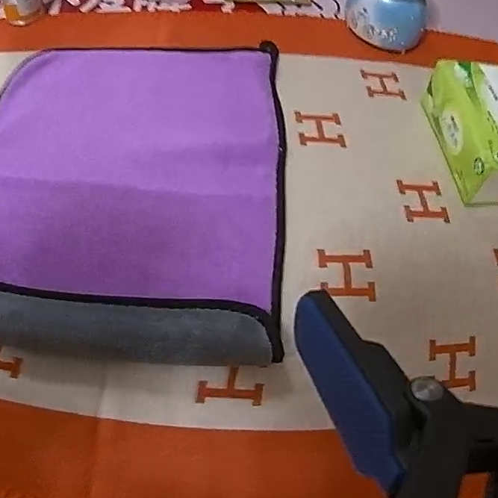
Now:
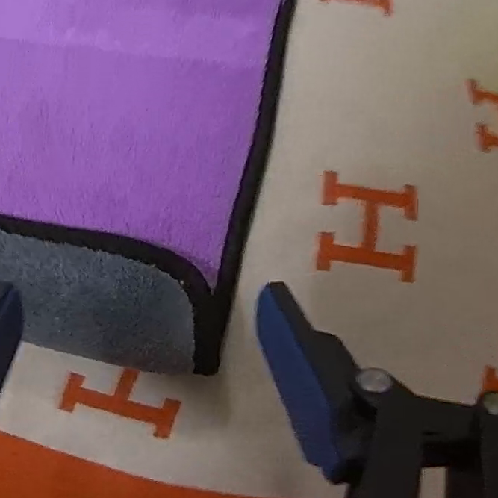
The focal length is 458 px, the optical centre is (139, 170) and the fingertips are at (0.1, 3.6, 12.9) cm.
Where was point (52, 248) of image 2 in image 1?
[178, 312]
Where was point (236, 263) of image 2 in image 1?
[278, 304]
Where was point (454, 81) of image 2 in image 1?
[388, 182]
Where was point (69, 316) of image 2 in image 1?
[200, 345]
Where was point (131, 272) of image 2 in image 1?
[227, 317]
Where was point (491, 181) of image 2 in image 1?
[417, 237]
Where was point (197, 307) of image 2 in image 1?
[267, 328]
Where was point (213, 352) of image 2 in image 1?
[280, 348]
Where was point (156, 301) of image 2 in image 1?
[245, 328]
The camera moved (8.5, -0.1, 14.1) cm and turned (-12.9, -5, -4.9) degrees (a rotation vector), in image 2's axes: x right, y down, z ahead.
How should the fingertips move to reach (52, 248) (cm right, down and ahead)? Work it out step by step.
Match in image 1: (178, 312)
Lens distortion: small
Corrected for the turn = (178, 312) rotated by (12.9, 5, 4.9) degrees = (209, 210)
Parallax in x = 209 - 52 = 157 px
Pixels from centre = 209 - 139 = 70 px
Depth = (focal length × move right - pixels from centre × move ahead) / parallax = (458 × 8.5 - 70 × 14.1) / 157 = (3893 - 987) / 157 = 2906 / 157 = 18.5 cm
Right of the camera = (x - centre x) × depth / focal length = (52 - 139) × 18.5 / 458 = -3.5 cm
Down from the camera = (y - centre y) × depth / focal length = (248 - 170) × 18.5 / 458 = 3.2 cm
From the fingertips = (right, down, depth) - fingertips = (-3.5, 3.2, 18.5) - (0.1, 3.6, 12.9) = (-3.6, -0.4, 5.6) cm
Between the fingers? no
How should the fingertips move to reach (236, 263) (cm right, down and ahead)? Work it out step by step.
Match in image 1: (278, 304)
Lens distortion: too large to triangulate
Estimated depth ≈ 17.9 cm
Right of the camera = (x - centre x) × depth / focal length = (236 - 139) × 17.9 / 458 = 3.8 cm
Down from the camera = (y - centre y) × depth / focal length = (263 - 170) × 17.9 / 458 = 3.6 cm
From the fingertips = (right, down, depth) - fingertips = (3.8, 3.6, 17.9) - (0.1, 3.6, 12.9) = (3.7, 0.0, 5.0) cm
Between the fingers? no
